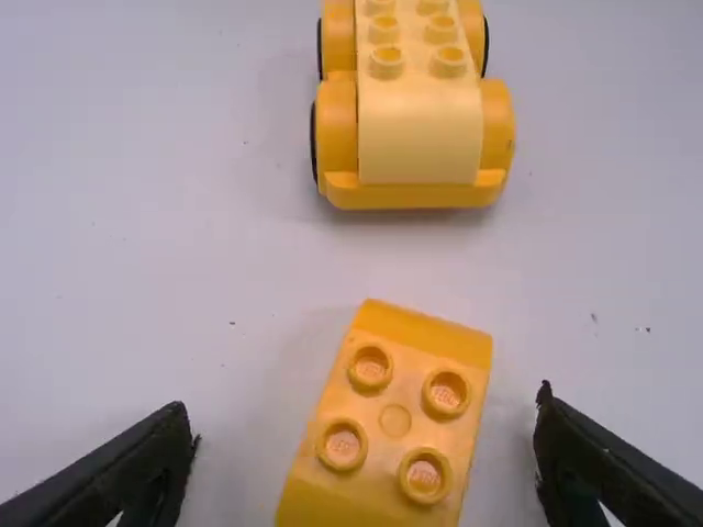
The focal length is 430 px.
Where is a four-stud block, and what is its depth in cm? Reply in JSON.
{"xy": [409, 408], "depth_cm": 8.4}
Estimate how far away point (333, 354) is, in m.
0.114
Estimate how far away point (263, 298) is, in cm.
12.3
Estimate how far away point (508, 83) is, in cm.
17.4
